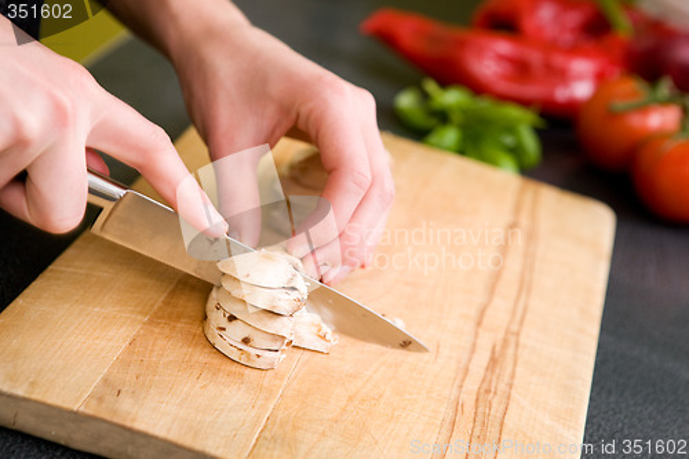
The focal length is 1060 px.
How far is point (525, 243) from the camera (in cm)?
62.4
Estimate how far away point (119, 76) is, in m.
0.735
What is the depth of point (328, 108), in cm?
53.2
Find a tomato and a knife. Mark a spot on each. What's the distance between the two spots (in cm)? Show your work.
Tomato: at (622, 126), depth ≈ 73.9 cm
Knife: at (171, 251), depth ≈ 51.0 cm
Difference in the image plane ≈ 28.9 cm
Depth difference = 73.9 - 51.0 = 22.9 cm
Straight-line distance = √(difference in the image plane² + depth difference²) = √(28.9² + 22.9²) = 36.9 cm
